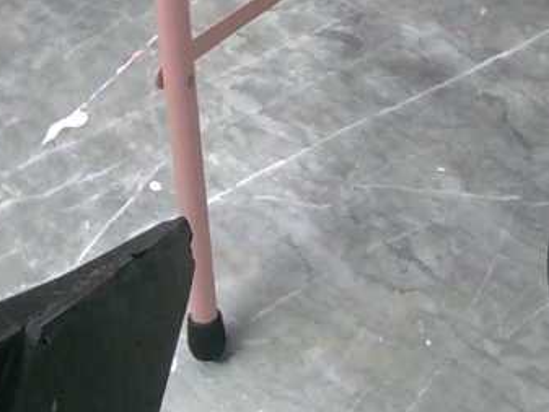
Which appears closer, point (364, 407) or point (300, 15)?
point (364, 407)

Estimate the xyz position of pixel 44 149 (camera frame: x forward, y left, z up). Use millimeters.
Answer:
(478, 144, 37)

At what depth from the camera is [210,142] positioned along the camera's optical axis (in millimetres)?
442

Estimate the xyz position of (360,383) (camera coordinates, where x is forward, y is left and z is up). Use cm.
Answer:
(36.4, -4.5, -9.0)

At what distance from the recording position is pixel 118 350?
0.118 meters

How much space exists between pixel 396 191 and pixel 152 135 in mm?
161

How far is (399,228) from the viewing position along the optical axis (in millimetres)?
385

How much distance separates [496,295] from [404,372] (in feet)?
0.199

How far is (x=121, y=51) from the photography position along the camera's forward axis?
0.488 metres

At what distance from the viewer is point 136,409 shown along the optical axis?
126 millimetres

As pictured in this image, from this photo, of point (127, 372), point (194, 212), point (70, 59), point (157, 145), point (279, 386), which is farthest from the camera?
point (70, 59)

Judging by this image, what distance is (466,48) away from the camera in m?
0.409

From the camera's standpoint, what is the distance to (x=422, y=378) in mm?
355

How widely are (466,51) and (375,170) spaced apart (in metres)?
0.092

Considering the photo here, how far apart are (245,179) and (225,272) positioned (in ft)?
0.183

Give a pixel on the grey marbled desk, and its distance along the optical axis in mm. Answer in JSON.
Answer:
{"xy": [471, 188], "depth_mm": 379}

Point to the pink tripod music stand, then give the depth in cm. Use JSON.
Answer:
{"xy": [170, 57], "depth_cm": 29.6}

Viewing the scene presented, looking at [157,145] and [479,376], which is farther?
[157,145]

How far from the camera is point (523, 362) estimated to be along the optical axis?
1.120 ft
